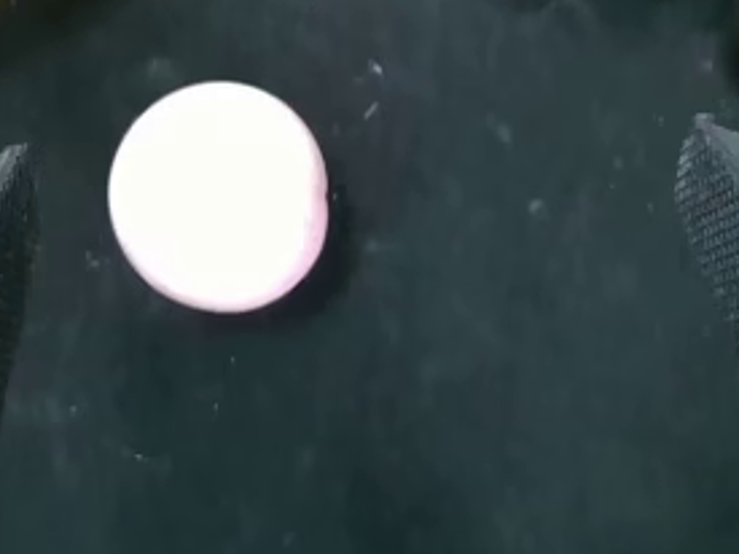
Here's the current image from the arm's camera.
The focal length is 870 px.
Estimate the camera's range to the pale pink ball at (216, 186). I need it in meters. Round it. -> 0.25
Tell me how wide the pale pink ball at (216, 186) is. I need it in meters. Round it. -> 0.06
